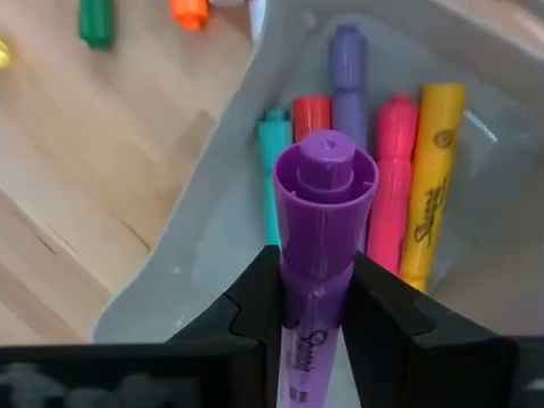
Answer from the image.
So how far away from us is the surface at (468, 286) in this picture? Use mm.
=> 169 millimetres
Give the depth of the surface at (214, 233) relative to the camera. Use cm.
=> 21.7 centimetres
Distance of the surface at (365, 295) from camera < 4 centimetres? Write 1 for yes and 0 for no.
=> 0
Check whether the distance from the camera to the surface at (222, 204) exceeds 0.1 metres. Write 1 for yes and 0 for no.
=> 1
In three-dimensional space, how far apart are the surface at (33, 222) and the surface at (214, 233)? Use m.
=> 0.127 metres
